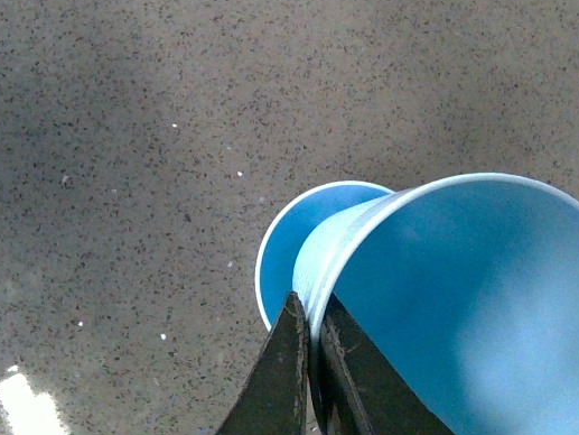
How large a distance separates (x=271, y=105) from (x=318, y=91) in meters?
0.030

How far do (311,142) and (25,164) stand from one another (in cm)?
15.9

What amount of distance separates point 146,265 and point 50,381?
0.075 metres

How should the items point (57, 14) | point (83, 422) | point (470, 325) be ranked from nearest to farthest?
point (470, 325)
point (83, 422)
point (57, 14)

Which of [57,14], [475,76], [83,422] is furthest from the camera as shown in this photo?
[475,76]

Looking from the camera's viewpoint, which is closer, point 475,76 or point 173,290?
point 173,290

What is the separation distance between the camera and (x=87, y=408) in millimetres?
226

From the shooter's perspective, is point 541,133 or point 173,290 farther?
point 541,133

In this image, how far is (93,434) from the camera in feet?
0.738

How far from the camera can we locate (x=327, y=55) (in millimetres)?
266

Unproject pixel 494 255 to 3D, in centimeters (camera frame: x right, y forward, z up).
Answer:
(6.1, 13.6, -1.1)

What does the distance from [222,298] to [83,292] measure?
0.240 ft

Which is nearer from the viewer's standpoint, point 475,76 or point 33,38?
point 33,38

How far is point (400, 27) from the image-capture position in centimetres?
27.5

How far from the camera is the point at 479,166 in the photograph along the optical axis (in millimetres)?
271

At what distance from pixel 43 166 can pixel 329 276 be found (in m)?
0.209

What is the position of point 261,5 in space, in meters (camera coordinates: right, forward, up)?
(-0.017, 0.264, 0.128)

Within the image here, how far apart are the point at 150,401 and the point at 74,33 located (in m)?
0.208

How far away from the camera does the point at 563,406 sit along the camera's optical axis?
11.2cm

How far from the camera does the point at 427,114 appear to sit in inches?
10.64

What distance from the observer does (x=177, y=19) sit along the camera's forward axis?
256 millimetres

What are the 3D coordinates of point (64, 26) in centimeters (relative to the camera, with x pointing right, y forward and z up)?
(-12.9, 24.6, 10.9)

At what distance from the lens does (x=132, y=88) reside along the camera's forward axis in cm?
24.7
